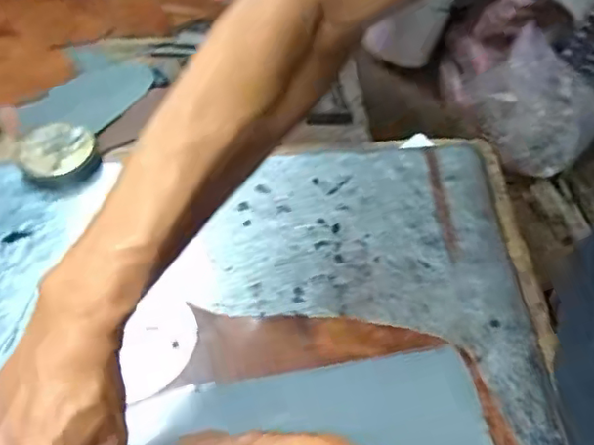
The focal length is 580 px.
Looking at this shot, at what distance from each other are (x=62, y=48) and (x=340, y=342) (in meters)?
0.578

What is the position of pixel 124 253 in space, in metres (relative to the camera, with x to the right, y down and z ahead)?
(-0.094, 0.017, 0.314)

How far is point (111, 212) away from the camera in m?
0.327

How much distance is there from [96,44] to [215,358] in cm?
51.6

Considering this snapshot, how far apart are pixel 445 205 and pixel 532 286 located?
0.107 meters

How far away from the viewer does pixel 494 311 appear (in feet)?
1.555

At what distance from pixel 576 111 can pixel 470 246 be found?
1.303 metres

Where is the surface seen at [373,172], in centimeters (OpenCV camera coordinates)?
(7.5, -5.0, 57.6)

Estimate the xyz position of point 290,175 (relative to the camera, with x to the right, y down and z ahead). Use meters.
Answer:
(-0.006, -0.047, 0.576)

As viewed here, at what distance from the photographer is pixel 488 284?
0.490 m

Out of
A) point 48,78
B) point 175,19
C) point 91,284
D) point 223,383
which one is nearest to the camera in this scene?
point 91,284

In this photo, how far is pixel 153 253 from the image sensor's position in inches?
12.57

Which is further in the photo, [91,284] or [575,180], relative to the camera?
[575,180]

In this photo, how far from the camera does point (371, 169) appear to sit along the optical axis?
0.579 meters

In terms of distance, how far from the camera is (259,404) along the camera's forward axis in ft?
1.409

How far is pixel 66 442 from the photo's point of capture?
0.954 feet

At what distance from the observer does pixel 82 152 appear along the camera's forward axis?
1.869 ft

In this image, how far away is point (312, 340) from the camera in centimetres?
46.1

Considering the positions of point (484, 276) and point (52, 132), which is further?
point (52, 132)

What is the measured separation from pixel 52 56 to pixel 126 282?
0.567m

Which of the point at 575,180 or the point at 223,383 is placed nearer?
the point at 223,383

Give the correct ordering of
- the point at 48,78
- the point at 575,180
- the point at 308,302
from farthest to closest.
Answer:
the point at 575,180 → the point at 48,78 → the point at 308,302

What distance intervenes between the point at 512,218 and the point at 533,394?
7.00 inches
